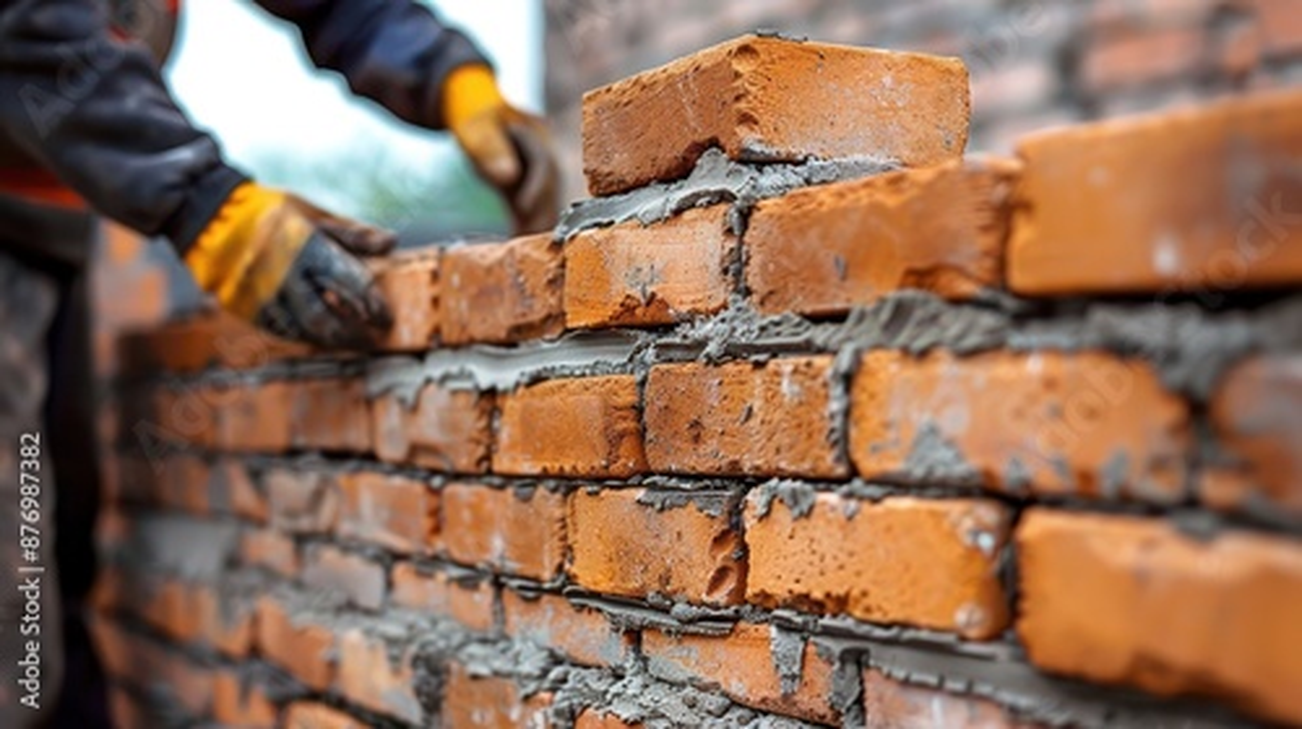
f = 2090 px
- Tell me how long the red brick near <774, 110> is, end to end.
1) 2.7 ft
2) 1.4 ft
3) 0.7 ft
4) 0.4 ft
- 3)
- For this image, determine the depth of the red brick near <774, 110>.
1) 3.8 ft
2) 1.8 ft
- 1)
- Distance of the yellow glove near <292, 269> relative to the red brick near <774, 110>?
1) 2.4 ft
2) 1.4 ft
- 2)
